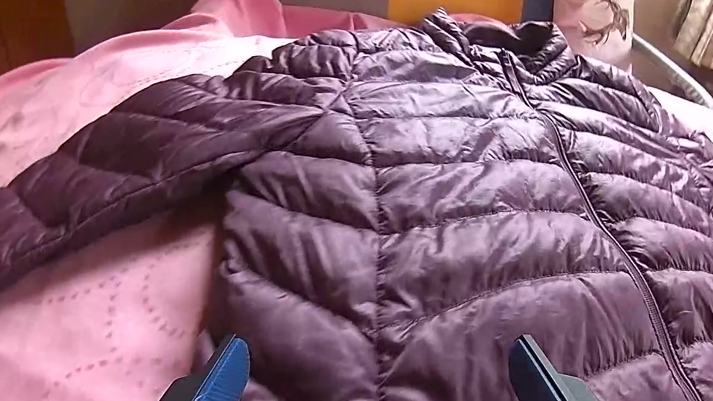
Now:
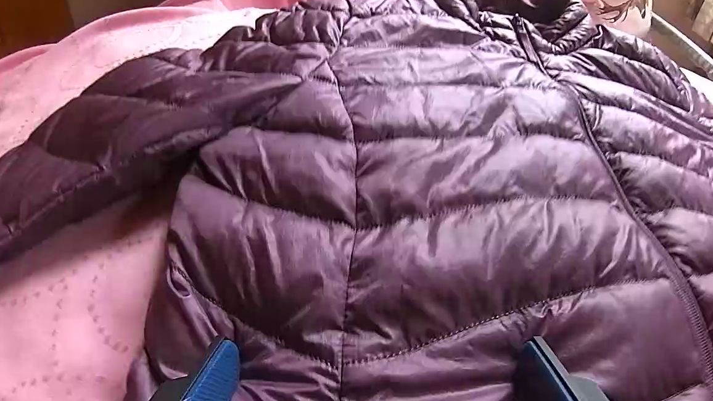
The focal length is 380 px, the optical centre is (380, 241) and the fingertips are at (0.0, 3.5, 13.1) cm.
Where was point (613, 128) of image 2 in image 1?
[585, 151]
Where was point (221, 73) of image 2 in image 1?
[251, 102]
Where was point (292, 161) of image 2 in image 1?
[325, 179]
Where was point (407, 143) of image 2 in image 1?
[415, 167]
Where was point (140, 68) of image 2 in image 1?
[171, 92]
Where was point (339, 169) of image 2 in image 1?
[363, 188]
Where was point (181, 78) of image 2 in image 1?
[215, 104]
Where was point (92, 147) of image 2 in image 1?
[138, 162]
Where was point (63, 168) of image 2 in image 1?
[110, 179]
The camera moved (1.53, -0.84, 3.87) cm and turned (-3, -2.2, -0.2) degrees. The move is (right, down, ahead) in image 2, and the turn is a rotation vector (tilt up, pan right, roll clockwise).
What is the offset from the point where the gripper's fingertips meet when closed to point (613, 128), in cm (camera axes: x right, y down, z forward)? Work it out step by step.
Match in image 1: (585, 151)
Lens distortion: too large to triangulate
Depth: about 19.5 cm
Right of the camera: about 14.4 cm
Down from the camera: about -7.0 cm
From the fingertips = (right, down, depth) - fingertips = (14.4, -7.0, 19.5) - (0.0, 3.5, 13.1) = (14.4, -10.5, 6.4) cm
Would the fingertips close on that exact spot? no
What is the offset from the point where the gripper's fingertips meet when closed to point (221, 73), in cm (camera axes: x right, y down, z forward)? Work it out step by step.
Match in image 1: (251, 102)
Lens distortion: too large to triangulate
Depth: about 18.9 cm
Right of the camera: about -9.1 cm
Down from the camera: about -9.6 cm
From the fingertips = (right, down, depth) - fingertips = (-9.1, -9.6, 18.9) - (0.0, 3.5, 13.1) = (-9.1, -13.1, 5.8) cm
Would the fingertips close on that exact spot? no
